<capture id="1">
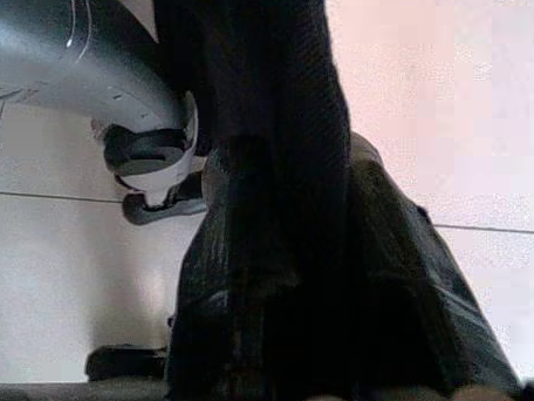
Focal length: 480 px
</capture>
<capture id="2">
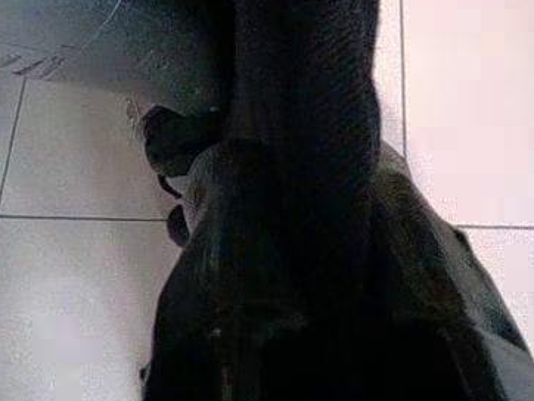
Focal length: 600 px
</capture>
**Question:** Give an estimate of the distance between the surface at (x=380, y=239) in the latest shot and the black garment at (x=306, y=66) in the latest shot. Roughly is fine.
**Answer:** 2cm

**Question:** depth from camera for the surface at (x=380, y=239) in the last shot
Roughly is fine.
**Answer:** 6cm

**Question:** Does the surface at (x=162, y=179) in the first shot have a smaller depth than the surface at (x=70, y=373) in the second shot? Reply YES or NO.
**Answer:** YES

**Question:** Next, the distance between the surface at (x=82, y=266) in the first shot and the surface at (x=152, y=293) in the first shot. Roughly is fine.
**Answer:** 12cm

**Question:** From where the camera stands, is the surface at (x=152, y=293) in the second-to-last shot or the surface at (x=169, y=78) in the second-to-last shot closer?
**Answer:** The surface at (x=169, y=78) in the second-to-last shot

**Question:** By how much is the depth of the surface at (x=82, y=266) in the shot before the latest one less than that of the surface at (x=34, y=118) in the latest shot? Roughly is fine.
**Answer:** 14cm

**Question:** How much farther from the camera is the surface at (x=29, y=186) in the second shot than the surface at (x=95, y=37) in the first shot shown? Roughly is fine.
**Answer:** 56cm

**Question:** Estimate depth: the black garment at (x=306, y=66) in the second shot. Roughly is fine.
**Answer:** 6cm

